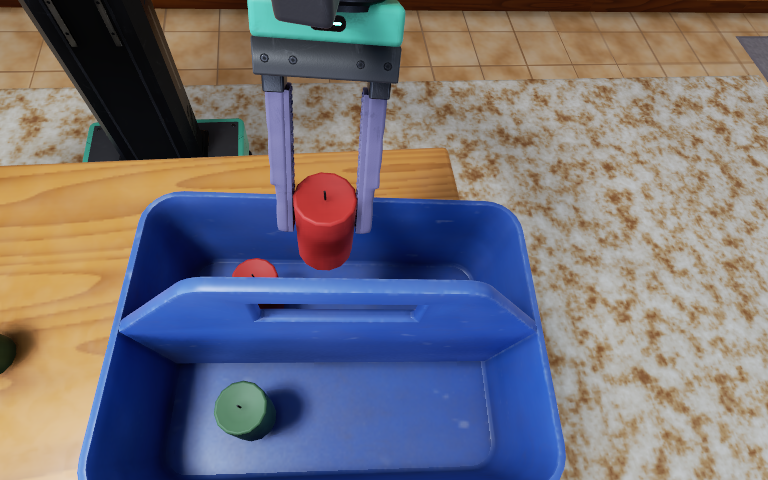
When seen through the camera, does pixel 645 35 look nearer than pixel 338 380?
No

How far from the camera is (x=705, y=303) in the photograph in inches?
56.10

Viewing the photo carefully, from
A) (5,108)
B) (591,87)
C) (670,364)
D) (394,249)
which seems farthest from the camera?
(591,87)

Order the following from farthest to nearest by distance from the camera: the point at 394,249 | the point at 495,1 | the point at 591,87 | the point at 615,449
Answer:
the point at 495,1 > the point at 591,87 > the point at 615,449 > the point at 394,249

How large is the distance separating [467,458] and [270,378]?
0.702 ft

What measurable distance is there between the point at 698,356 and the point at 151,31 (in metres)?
1.63

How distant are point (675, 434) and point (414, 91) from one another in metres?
1.37

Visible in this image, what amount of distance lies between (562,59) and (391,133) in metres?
0.86

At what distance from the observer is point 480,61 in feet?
6.02

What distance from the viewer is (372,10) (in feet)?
0.77

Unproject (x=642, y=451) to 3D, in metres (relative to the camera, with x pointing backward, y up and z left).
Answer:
(-1.198, -0.560, -0.685)

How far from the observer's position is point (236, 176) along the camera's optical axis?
575 mm

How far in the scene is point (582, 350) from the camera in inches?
51.56

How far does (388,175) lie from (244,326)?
0.31 metres

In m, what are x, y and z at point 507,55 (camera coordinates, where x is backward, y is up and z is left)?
(-1.869, 0.763, -0.511)

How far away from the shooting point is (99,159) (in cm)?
115.0

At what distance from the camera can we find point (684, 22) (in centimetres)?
210.7

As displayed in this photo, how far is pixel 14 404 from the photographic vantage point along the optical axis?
432mm

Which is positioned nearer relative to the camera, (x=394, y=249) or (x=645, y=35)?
(x=394, y=249)

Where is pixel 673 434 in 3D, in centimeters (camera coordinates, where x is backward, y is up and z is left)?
(-122.7, -52.8, -78.6)

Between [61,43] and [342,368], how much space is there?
2.635 feet

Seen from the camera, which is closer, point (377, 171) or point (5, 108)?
point (377, 171)

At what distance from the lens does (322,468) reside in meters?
0.43
